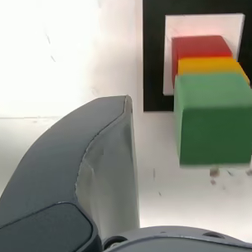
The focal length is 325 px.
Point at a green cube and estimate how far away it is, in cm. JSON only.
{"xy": [220, 120], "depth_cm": 18.1}
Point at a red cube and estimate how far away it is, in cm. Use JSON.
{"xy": [200, 47], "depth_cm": 24.4}
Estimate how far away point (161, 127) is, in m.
0.31
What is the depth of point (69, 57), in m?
0.27
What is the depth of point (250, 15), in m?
0.25
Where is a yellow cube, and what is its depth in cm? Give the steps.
Pixel: (208, 65)
Endpoints: (178, 61), (243, 71)
Size in the image = sqrt((243 - 178)^2 + (71 - 61)^2) = 66 px
Physical size: about 4.4 cm
Distance from the camera = focal length * physical size / size in the image = 325 * 4.4 / 66 = 21.7 cm
